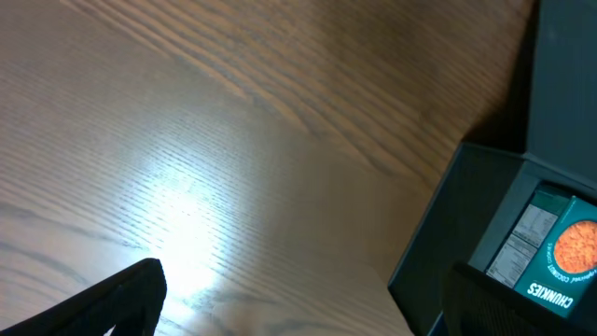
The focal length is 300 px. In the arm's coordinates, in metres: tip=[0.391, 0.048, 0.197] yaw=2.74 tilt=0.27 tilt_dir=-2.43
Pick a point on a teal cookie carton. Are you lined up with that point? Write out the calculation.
Teal cookie carton: pixel (556, 278)
Where the gripper would land: (273, 157)
Gap right in the picture ≈ 0.280 m
Gap up in the picture ≈ -0.116 m
Picture right, in the arm's axes = (cos(yaw), sin(yaw)) = (cos(2.74), sin(2.74)) = (-0.920, 0.391)
Picture up, in the arm's axes = (-sin(yaw), cos(yaw)) = (-0.391, -0.920)
Move = gap right * picture right + gap up * picture up = 0.280 * (-0.920, 0.391) + (-0.116) * (-0.391, -0.920) = (-0.212, 0.216) m
Goal = tip + move = (0.391, 0.048) + (-0.212, 0.216) = (0.179, 0.264) m
Length of the move = sqrt((-0.212)^2 + 0.216^2) = 0.303 m
Lined up (within 0.02 m)? 0.303 >= 0.02, so no
